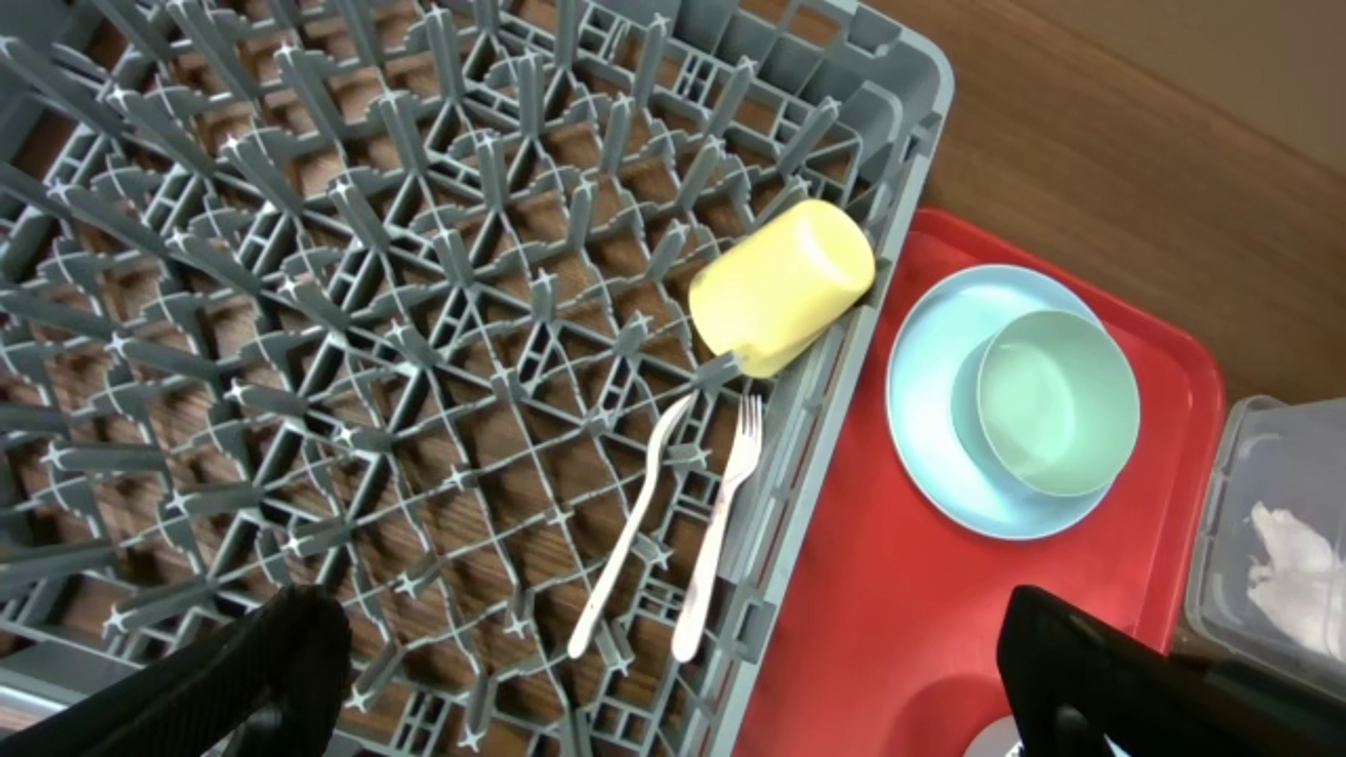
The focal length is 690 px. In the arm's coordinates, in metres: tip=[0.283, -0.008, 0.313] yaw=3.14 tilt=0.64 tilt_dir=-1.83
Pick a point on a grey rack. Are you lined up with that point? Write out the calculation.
Grey rack: pixel (316, 316)
Going straight down, the gripper lands at: (572, 519)
Error right in the image: about -0.141 m
Error up in the image: about 0.108 m
Image right, in the arm's axes = (cos(yaw), sin(yaw)) = (cos(3.14), sin(3.14)) = (-1.000, 0.002)
Image up, in the arm's axes = (-sin(yaw), cos(yaw)) = (-0.002, -1.000)
Move = error right * image right + error up * image up = -0.141 * (-1.000, 0.002) + 0.108 * (-0.002, -1.000) = (0.141, -0.108) m
New position = tip + move = (0.283, -0.008) + (0.141, -0.108) = (0.424, -0.116) m
Distance to move = sqrt(0.141^2 + (-0.108)^2) = 0.178 m
Lined up (within 0.02 m)? 0.178 >= 0.02, so no
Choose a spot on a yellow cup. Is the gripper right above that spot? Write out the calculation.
Yellow cup: pixel (785, 284)
Going straight down, the gripper lands at: (572, 519)
Error right in the image: about 0.101 m
Error up in the image: about 0.122 m
Image right, in the arm's axes = (cos(yaw), sin(yaw)) = (cos(3.14), sin(3.14)) = (-1.000, 0.002)
Image up, in the arm's axes = (-sin(yaw), cos(yaw)) = (-0.002, -1.000)
Move = error right * image right + error up * image up = 0.101 * (-1.000, 0.002) + 0.122 * (-0.002, -1.000) = (-0.101, -0.122) m
New position = tip + move = (0.283, -0.008) + (-0.101, -0.122) = (0.182, -0.130) m
Distance to move = sqrt((-0.101)^2 + (-0.122)^2) = 0.158 m
Lined up (within 0.02 m)? 0.158 >= 0.02, so no
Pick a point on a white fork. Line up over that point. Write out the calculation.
White fork: pixel (720, 528)
Going straight down, the gripper lands at: (572, 519)
Error right in the image: about 0.084 m
Error up in the image: about -0.004 m
Image right, in the arm's axes = (cos(yaw), sin(yaw)) = (cos(3.14), sin(3.14)) = (-1.000, 0.002)
Image up, in the arm's axes = (-sin(yaw), cos(yaw)) = (-0.002, -1.000)
Move = error right * image right + error up * image up = 0.084 * (-1.000, 0.002) + (-0.004) * (-0.002, -1.000) = (-0.084, 0.004) m
New position = tip + move = (0.283, -0.008) + (-0.084, 0.004) = (0.199, -0.004) m
Distance to move = sqrt((-0.084)^2 + 0.004^2) = 0.084 m
Lined up before the move (within 0.02 m)? 0.084 >= 0.02, so no
